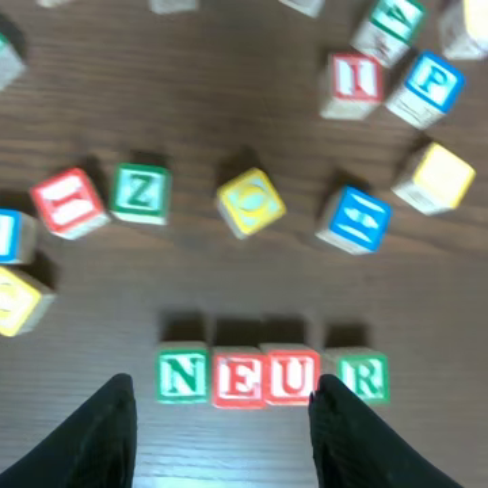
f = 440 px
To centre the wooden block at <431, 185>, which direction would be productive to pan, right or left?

Right

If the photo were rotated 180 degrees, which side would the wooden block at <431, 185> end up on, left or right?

Left

